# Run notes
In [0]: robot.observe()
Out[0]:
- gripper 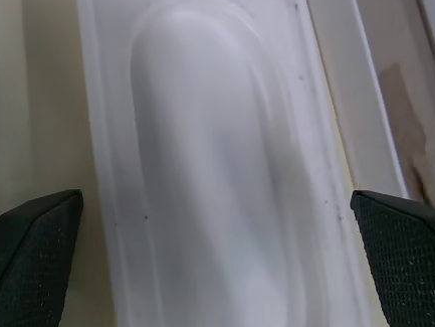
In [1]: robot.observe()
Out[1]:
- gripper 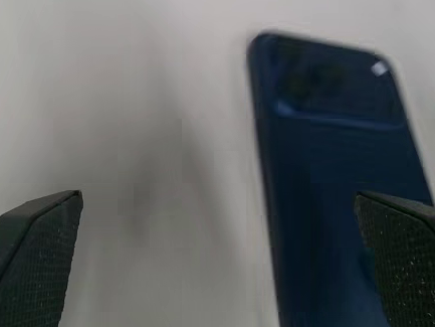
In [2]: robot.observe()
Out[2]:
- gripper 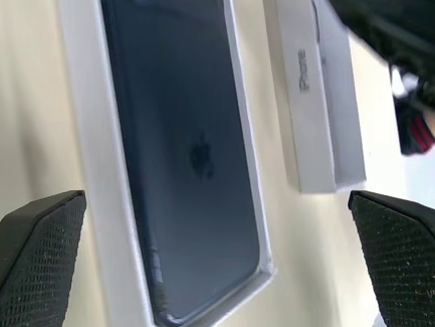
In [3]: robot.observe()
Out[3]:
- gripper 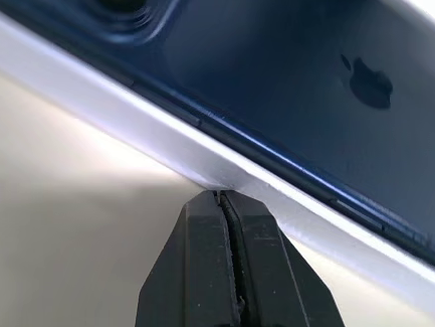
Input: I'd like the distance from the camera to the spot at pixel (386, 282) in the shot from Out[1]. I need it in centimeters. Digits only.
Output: 8.9
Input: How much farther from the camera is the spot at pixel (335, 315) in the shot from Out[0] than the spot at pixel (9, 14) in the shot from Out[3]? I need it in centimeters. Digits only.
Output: 5.8
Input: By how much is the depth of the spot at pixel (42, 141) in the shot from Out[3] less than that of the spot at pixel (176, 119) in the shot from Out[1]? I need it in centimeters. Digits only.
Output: 5.8
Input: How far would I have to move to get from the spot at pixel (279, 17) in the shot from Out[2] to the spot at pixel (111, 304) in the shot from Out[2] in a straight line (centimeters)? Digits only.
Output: 26.1
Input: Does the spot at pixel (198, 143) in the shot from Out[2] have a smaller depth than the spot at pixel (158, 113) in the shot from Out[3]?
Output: Nope
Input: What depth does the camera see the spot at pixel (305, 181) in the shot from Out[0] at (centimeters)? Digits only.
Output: 14.0
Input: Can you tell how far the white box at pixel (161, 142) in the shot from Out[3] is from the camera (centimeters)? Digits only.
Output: 9.0
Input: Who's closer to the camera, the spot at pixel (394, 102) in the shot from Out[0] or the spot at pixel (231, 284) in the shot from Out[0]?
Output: spot at pixel (231, 284) in the shot from Out[0]
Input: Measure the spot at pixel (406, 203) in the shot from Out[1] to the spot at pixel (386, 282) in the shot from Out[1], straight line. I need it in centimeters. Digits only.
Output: 1.8
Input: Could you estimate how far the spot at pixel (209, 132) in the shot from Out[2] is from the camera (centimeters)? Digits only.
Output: 16.8
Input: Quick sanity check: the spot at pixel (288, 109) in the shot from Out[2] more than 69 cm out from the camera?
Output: Nope
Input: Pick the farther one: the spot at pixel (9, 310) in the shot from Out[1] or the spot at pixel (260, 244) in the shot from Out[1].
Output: spot at pixel (260, 244) in the shot from Out[1]
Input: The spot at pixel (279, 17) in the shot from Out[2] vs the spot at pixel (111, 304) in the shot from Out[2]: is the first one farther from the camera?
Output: Yep
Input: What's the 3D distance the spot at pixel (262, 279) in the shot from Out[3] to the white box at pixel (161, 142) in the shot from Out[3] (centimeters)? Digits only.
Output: 4.1
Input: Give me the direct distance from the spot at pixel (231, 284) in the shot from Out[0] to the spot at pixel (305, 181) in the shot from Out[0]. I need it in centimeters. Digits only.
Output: 4.6
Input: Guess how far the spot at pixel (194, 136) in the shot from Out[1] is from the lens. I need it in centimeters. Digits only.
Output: 15.1
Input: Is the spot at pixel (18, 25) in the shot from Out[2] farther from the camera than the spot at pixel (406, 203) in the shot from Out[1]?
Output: Yep
